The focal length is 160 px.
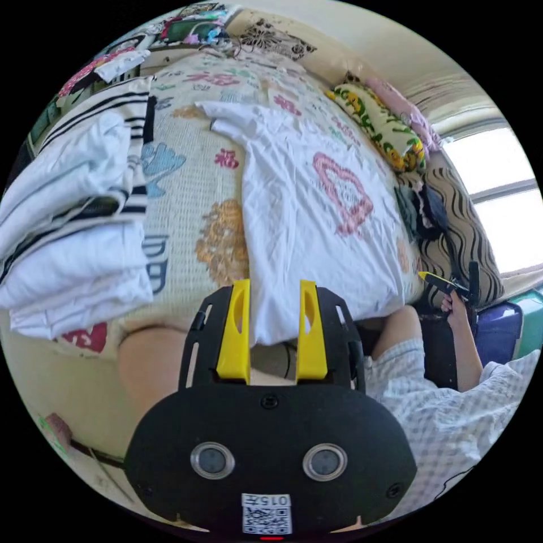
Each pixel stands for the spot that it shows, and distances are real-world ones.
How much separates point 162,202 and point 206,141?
0.656 ft

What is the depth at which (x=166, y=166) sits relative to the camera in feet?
0.77

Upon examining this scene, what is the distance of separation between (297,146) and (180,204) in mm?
405

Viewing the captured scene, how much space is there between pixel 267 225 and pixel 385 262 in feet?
1.57

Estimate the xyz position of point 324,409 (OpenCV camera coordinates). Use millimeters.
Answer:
(18, 46, 42)

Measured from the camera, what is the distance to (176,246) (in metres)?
0.23

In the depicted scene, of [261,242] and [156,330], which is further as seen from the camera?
[261,242]

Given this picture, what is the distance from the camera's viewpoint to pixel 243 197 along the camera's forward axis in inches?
11.81

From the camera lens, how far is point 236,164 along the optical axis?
12.10 inches

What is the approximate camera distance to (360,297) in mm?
429

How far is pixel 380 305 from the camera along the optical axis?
1.671 ft

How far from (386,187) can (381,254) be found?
25.00 inches

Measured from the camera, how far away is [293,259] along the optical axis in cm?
32.7

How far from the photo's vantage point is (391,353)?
43.9cm

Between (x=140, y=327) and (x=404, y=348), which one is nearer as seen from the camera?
(x=140, y=327)

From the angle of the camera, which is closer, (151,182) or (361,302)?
(151,182)

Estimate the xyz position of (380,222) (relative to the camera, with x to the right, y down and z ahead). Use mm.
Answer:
(438, -226, 550)

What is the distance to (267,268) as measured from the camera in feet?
0.95

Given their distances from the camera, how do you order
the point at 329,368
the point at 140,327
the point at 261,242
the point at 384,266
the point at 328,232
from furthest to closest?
the point at 384,266 → the point at 328,232 → the point at 261,242 → the point at 140,327 → the point at 329,368

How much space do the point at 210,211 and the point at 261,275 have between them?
6.12 inches

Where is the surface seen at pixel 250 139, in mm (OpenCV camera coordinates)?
(-63, -372, 332)

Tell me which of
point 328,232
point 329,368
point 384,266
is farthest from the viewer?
point 384,266

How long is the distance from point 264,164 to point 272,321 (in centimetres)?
36.1
